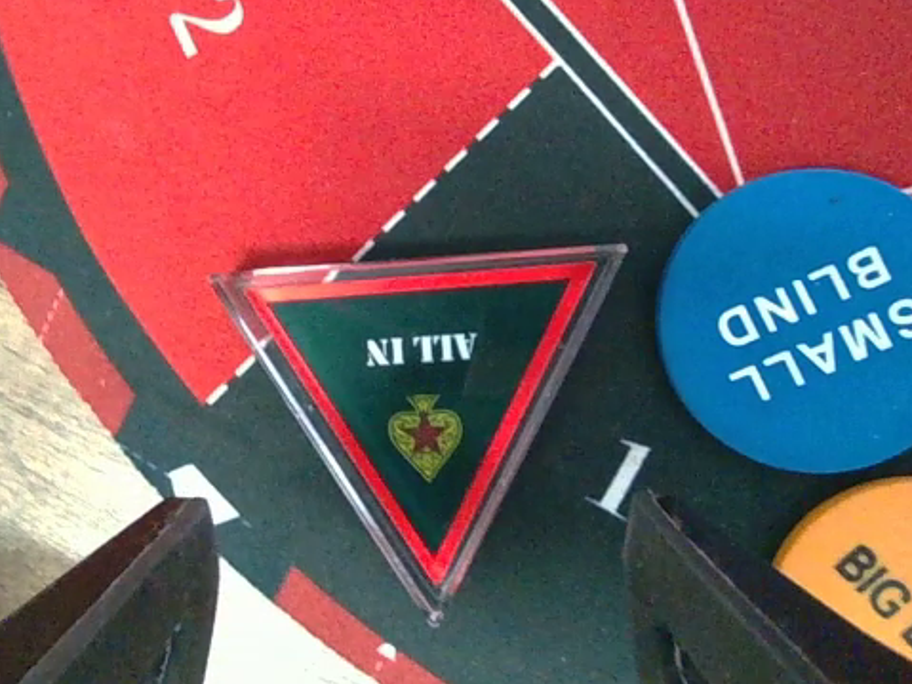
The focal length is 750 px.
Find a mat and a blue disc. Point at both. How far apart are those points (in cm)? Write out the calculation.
Mat: pixel (240, 44), depth ≈ 13.7 cm
Blue disc: pixel (817, 321), depth ≈ 11.7 cm
Offset across the image ≈ 10.8 cm
Depth offset = 13.7 − 11.7 = 2.0 cm
Distance = √(offset across the image² + depth offset²) = √(10.8² + 2.0²) = 11.0 cm
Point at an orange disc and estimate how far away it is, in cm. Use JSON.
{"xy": [907, 578], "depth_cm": 11.5}
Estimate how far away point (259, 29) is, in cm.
13.7
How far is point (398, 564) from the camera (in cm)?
12.9
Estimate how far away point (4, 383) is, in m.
0.146
